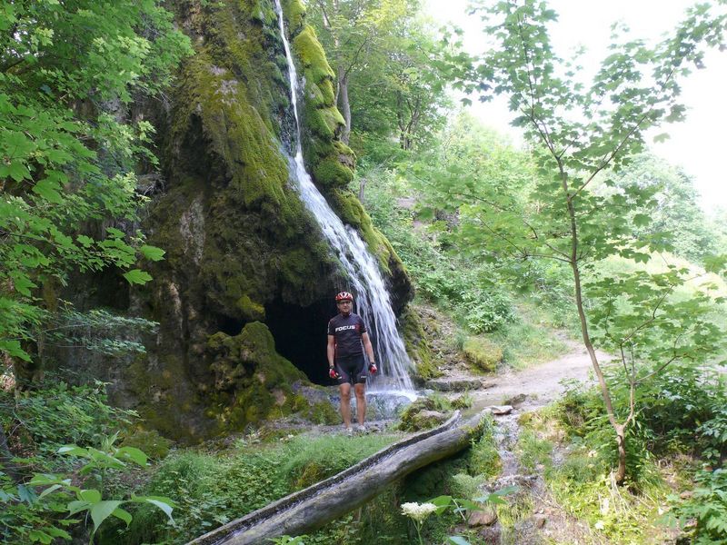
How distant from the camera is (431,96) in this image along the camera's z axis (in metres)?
22.7

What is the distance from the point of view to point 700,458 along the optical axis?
4.16 m

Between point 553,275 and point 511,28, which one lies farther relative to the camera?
point 553,275

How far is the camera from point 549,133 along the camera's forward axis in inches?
166

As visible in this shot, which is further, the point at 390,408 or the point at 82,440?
the point at 390,408

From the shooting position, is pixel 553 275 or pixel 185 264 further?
pixel 553 275

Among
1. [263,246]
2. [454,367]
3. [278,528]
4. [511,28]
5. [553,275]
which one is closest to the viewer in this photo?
[278,528]

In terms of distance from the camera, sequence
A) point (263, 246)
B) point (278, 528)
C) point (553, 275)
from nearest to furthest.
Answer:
point (278, 528) < point (263, 246) < point (553, 275)

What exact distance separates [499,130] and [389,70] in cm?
2163

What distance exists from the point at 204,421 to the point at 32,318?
435 cm

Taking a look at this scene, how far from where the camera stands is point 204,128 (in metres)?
8.98

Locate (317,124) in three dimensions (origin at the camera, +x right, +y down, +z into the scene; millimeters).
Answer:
(-1138, -3662, 11969)

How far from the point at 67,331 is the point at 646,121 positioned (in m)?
6.61

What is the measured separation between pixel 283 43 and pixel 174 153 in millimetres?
4477

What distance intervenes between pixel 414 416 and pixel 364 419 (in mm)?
1292

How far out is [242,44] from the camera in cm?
1066

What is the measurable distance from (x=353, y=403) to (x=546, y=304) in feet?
32.0

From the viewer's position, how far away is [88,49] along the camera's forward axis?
14.8ft

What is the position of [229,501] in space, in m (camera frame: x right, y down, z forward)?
(-1.19, 2.04, 4.29)

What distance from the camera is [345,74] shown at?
17.8 m

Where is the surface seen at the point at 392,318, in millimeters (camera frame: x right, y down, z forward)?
(635, 1018, 10703)

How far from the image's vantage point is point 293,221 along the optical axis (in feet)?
30.4

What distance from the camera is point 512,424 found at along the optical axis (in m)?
5.81
